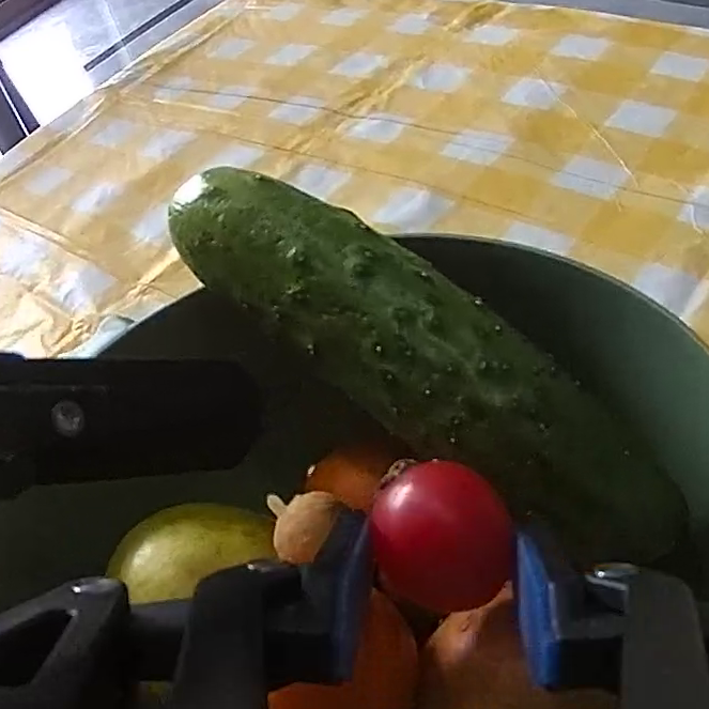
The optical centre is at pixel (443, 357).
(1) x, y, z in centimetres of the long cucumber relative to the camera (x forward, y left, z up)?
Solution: (17.7, 0.7, -0.4)
